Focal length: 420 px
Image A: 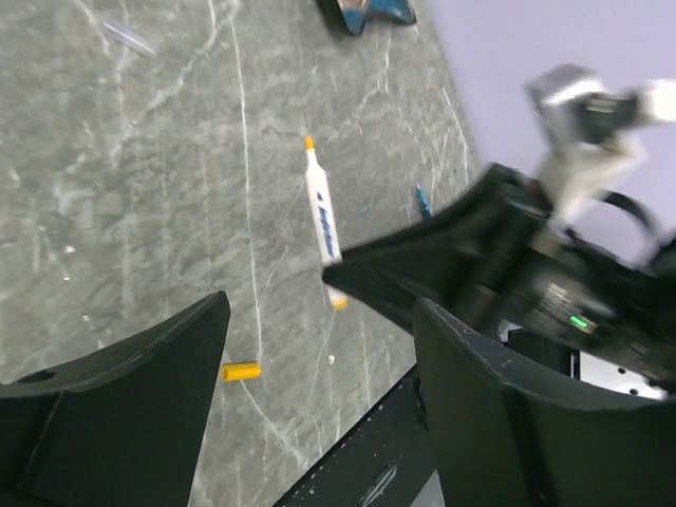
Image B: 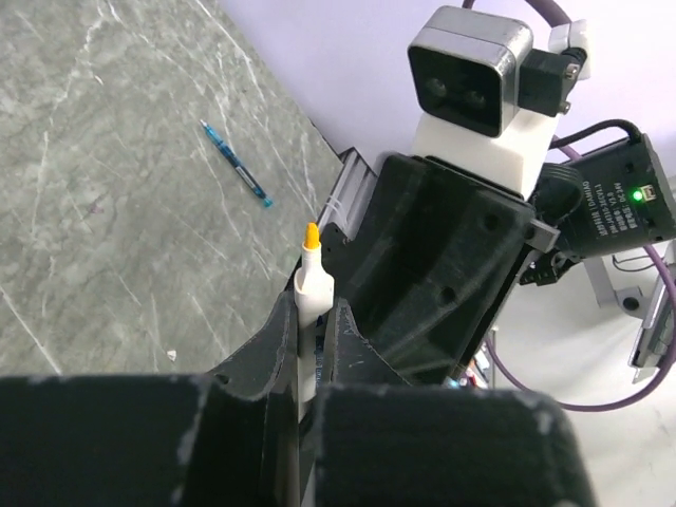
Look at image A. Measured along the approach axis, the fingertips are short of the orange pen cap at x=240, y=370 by 61 mm.
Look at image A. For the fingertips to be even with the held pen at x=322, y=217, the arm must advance 91 mm.
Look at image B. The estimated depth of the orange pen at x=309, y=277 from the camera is 127 mm.
